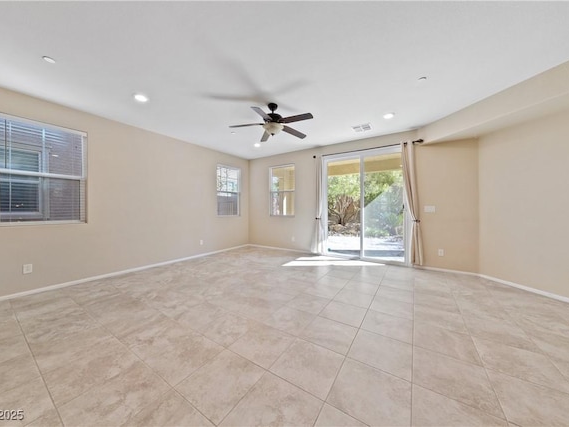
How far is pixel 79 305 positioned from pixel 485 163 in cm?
637

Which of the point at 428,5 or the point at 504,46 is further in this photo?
the point at 504,46

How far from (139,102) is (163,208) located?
2.12 metres

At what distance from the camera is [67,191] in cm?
328

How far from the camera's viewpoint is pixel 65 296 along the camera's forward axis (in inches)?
113

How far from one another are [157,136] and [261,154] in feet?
8.41

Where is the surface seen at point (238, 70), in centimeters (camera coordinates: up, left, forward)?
(161, 52, 233)

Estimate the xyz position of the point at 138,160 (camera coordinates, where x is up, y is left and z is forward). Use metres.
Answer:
(1.03, 2.82, 4.04)

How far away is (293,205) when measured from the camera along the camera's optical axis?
19.1ft

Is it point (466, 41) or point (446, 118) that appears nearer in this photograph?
point (466, 41)

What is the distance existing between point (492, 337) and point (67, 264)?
5.47 metres

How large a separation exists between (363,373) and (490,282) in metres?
3.30

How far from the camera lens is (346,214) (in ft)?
16.9

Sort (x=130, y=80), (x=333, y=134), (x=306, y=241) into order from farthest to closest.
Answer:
(x=306, y=241) > (x=333, y=134) > (x=130, y=80)

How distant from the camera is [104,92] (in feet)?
9.26

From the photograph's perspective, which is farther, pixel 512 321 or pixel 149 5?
pixel 512 321

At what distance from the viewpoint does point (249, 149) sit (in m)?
5.42

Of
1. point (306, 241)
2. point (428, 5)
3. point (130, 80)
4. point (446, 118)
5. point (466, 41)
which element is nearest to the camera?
point (428, 5)

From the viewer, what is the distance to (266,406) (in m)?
1.29

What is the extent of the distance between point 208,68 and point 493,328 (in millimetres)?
4060

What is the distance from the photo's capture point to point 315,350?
1.79 meters

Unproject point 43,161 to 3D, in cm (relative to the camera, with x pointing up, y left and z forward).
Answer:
(76, 352, 307)

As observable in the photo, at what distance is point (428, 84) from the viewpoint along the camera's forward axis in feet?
8.56
